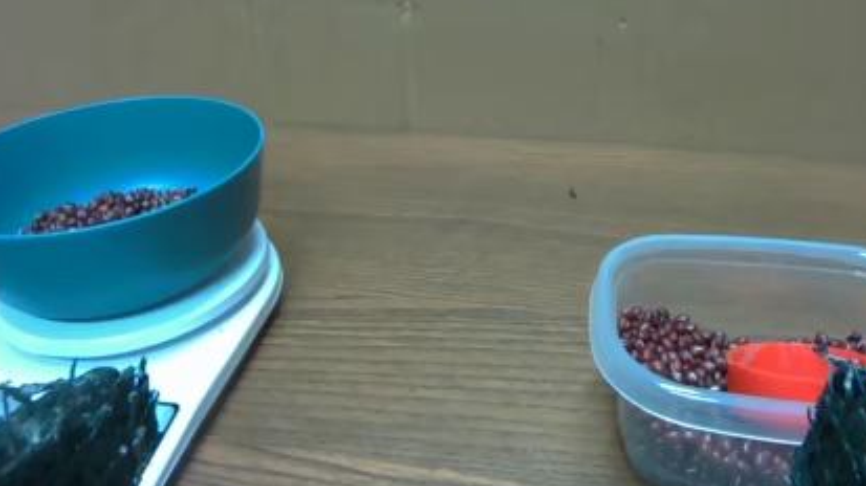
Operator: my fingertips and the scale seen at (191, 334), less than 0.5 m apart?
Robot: Yes
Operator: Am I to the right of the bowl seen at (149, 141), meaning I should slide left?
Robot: Yes
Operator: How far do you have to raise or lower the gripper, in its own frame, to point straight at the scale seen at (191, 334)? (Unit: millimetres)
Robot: 157 mm down
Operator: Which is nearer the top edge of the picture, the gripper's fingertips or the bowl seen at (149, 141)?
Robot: The bowl seen at (149, 141)
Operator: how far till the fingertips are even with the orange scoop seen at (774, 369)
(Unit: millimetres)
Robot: 155 mm
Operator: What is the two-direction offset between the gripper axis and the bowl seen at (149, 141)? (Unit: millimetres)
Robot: 220 mm left / 102 mm down
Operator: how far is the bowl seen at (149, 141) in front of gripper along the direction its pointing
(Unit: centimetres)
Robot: 32.9 cm
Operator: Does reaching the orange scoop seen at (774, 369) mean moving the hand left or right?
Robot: Right
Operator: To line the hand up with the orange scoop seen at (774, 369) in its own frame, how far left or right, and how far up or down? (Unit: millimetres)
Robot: 122 mm right / 132 mm down
